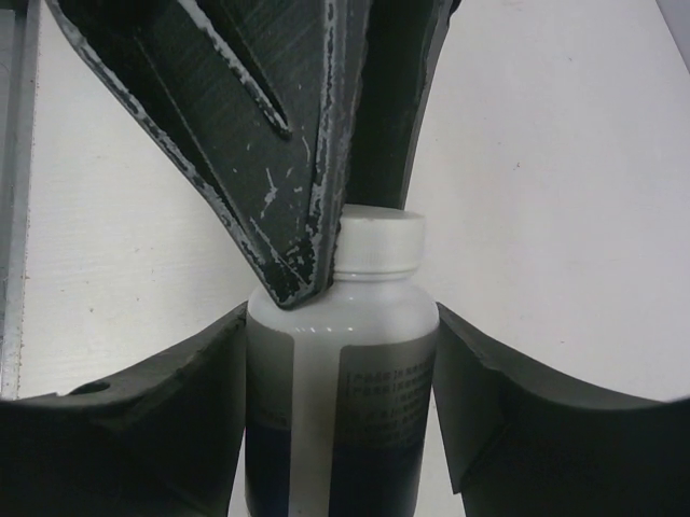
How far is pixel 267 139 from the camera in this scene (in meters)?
0.083

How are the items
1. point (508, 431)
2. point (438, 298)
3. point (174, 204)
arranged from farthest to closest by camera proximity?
1. point (438, 298)
2. point (174, 204)
3. point (508, 431)

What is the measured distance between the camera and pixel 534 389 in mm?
65

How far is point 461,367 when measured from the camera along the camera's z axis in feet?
0.311

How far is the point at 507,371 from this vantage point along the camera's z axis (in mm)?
75

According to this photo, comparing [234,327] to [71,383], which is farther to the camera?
[71,383]

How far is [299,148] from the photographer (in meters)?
0.081

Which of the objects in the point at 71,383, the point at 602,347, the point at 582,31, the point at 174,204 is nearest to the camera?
the point at 71,383

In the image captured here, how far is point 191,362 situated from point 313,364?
0.082 ft

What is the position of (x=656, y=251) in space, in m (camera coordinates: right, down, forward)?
(0.309, -0.010, 0.414)

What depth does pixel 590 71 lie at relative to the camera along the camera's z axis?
18.78 inches

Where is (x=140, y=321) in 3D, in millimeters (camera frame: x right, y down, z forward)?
(-140, 41, 284)

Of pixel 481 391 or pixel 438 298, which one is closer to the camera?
pixel 481 391

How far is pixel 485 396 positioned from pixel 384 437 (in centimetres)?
2.7

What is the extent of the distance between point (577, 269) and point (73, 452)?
41.6cm

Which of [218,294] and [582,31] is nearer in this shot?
[218,294]

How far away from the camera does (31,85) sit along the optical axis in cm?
32.0

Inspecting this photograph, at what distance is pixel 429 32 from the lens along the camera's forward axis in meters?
0.110

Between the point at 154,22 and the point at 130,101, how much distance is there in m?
0.018

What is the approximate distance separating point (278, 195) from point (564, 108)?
464mm

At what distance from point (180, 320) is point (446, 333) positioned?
0.232 metres

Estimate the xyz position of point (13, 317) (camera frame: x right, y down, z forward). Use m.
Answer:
(-0.216, 0.036, 0.269)

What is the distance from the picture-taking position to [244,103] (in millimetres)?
82
